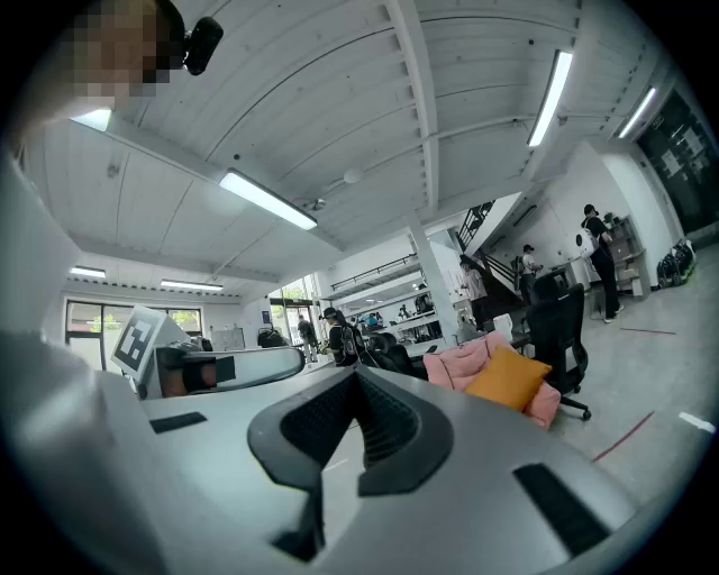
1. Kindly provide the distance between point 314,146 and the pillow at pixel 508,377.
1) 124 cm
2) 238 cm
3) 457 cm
2
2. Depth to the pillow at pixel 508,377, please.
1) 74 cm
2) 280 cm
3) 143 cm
1
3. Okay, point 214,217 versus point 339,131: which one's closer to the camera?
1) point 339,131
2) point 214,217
1
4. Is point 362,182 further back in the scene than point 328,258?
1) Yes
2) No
2
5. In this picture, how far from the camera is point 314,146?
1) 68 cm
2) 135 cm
2
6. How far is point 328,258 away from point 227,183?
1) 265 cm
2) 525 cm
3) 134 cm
1
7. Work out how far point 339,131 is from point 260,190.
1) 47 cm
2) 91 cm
2
